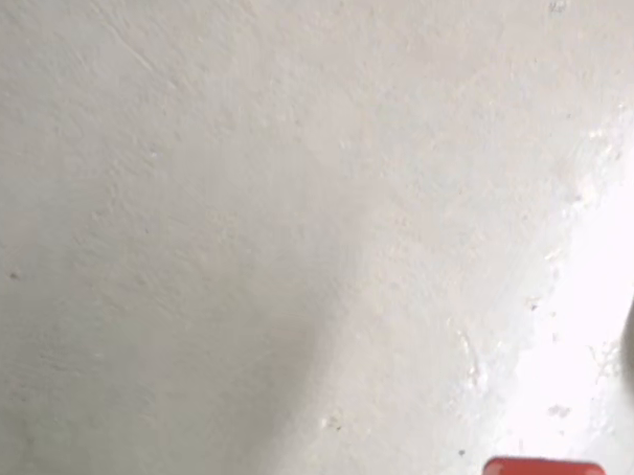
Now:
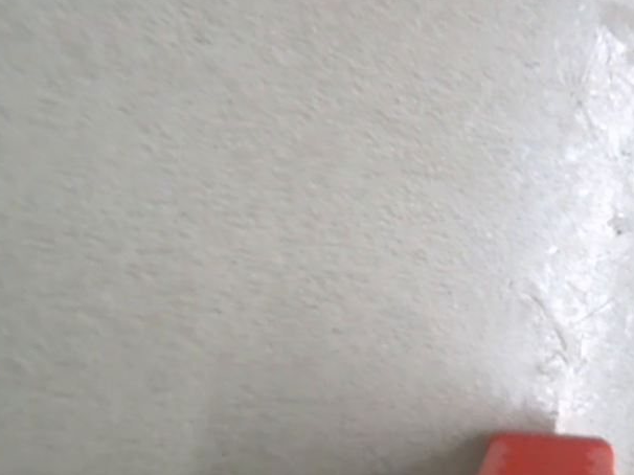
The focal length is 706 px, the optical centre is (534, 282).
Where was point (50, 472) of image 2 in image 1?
[141, 349]
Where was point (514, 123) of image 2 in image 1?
[477, 219]
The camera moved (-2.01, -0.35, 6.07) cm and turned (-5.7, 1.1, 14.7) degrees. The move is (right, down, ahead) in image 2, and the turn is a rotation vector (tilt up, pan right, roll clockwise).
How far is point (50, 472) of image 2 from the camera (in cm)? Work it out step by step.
Match in image 1: (141, 349)
Lens distortion: small, but non-square pixels can throw off triangulation
Depth ~ 9.2 cm
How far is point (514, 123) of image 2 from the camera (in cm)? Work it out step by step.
Match in image 1: (477, 219)
Lens distortion: small, but non-square pixels can throw off triangulation
Depth ~ 11.8 cm
